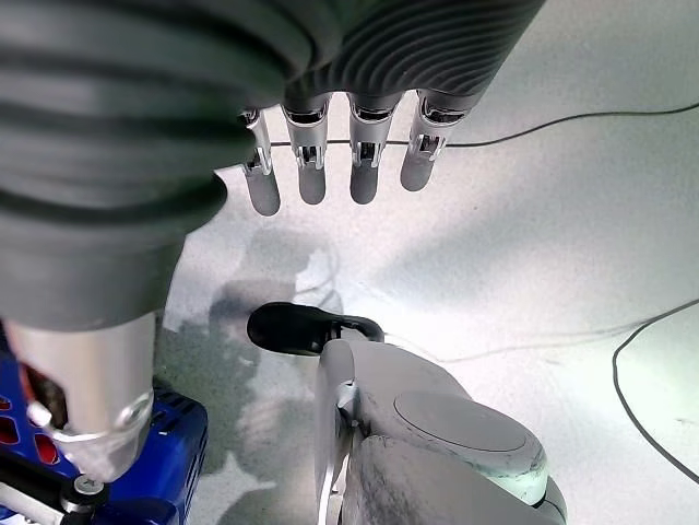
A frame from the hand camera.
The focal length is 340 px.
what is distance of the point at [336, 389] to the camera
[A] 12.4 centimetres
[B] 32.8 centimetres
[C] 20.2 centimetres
[C]
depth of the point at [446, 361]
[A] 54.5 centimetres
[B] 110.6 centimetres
[A]
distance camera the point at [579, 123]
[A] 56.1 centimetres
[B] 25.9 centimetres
[A]
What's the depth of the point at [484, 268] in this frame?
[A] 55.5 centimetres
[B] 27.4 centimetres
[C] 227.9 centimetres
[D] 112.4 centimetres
[A]
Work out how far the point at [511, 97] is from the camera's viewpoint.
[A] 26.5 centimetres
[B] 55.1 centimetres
[B]
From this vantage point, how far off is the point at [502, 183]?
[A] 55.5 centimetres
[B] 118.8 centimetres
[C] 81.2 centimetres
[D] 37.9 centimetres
[A]
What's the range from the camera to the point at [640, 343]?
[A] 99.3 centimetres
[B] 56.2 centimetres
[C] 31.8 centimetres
[B]
